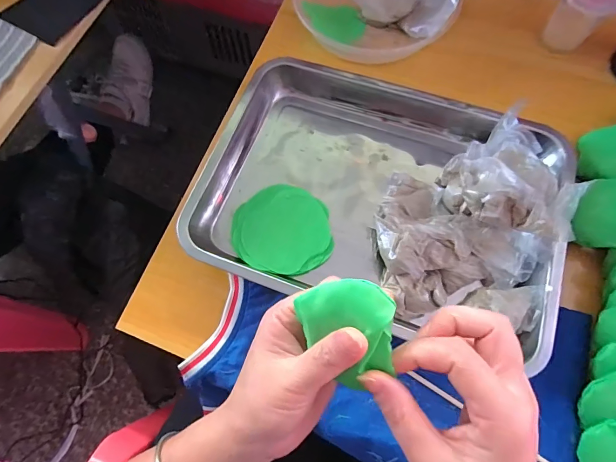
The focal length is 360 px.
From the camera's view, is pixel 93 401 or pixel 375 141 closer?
pixel 375 141

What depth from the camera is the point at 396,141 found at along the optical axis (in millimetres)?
447

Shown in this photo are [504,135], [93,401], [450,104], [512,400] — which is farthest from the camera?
[93,401]

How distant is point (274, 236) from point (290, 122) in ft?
0.514

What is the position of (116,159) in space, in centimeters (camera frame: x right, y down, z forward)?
(-50.8, -18.8, 92.4)

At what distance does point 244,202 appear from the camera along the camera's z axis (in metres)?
0.402

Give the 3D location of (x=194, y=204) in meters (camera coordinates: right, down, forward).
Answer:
(-0.116, -0.027, 0.363)

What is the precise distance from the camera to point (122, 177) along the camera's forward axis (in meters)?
0.955

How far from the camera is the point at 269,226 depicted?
388 millimetres

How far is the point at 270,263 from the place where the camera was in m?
0.372

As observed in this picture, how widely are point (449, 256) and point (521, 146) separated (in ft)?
0.417

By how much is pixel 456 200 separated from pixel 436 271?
0.262 ft

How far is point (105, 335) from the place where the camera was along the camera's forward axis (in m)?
0.823

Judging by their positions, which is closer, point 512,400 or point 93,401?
point 512,400

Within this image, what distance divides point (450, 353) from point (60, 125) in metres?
0.772

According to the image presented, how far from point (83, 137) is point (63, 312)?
37.6cm

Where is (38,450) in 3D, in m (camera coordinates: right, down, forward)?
(-0.608, 0.495, 0.778)

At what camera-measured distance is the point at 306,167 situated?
0.427 meters

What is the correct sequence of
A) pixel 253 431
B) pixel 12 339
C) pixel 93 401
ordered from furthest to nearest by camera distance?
pixel 93 401 → pixel 12 339 → pixel 253 431

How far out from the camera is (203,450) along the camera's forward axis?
0.703 feet

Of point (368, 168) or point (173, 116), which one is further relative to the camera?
point (173, 116)

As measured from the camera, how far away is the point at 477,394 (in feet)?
0.583

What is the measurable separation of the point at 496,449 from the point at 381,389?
2.20 inches
